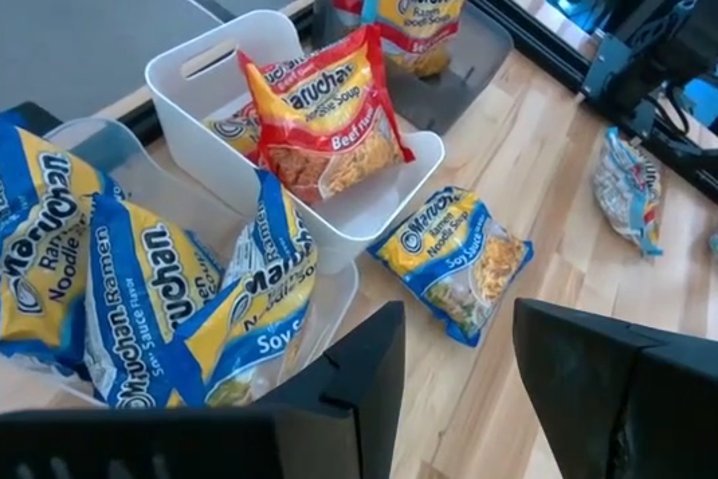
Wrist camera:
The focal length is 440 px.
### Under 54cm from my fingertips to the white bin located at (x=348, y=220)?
Yes.

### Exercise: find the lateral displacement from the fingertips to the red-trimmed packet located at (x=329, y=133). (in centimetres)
8cm left.

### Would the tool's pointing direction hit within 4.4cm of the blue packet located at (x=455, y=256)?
No.

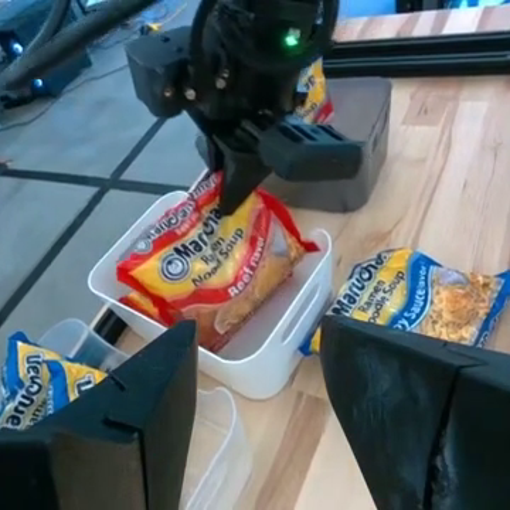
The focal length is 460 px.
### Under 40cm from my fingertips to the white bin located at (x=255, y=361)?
Yes.

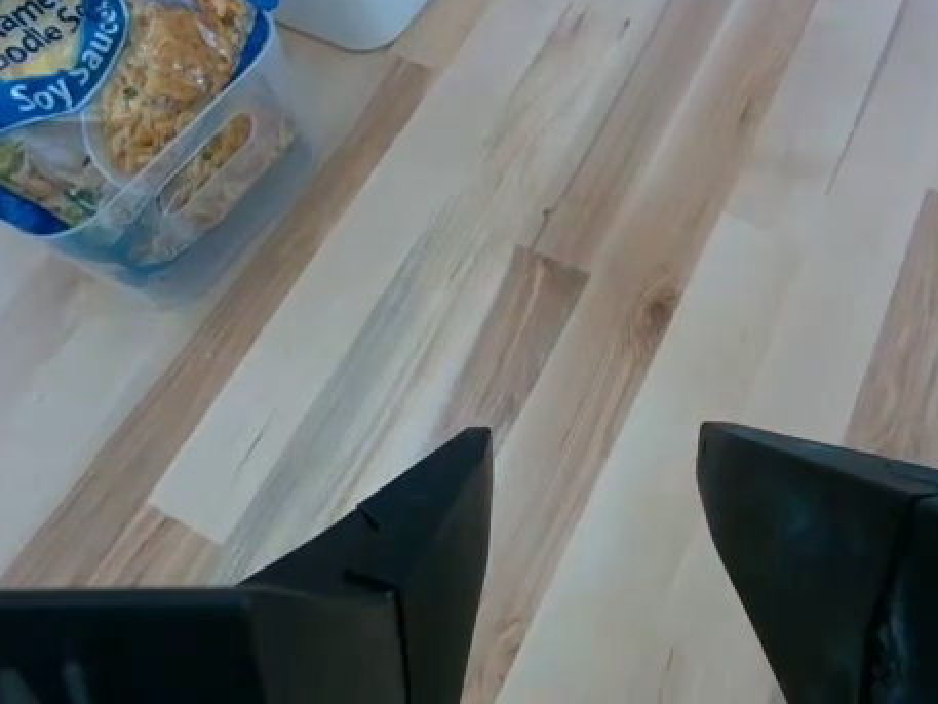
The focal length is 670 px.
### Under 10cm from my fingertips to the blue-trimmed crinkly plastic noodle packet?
No.

